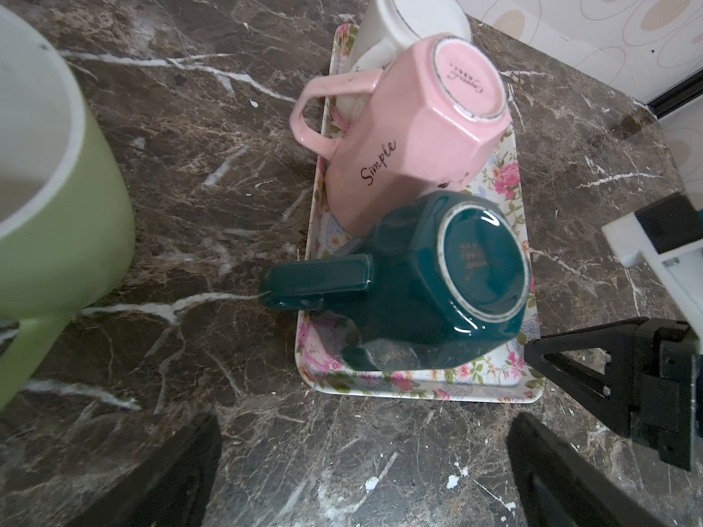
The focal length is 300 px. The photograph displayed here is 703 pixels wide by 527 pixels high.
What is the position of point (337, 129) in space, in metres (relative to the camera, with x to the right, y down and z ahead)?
(-0.012, -0.106, 0.252)

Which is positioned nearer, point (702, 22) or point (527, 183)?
point (527, 183)

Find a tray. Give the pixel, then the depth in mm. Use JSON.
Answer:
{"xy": [401, 393], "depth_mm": 195}

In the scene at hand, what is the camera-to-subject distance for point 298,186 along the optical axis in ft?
0.740

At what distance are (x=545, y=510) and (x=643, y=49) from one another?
0.740m

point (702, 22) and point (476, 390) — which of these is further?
point (702, 22)

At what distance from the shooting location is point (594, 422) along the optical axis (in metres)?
0.271

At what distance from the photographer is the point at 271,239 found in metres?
0.207

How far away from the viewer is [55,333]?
13.5 centimetres

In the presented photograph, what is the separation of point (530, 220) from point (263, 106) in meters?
0.288

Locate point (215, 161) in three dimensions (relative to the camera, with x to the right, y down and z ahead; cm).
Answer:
(-9.3, -6.6, 20.7)

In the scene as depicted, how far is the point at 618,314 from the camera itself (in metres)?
0.332

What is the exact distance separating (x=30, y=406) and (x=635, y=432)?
12.89 inches

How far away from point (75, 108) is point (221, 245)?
11.0 cm

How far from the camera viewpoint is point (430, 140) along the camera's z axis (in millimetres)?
142

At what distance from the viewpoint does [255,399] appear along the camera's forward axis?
0.177 m

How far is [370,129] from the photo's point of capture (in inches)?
6.33

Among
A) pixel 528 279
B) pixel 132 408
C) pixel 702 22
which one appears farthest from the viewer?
pixel 702 22
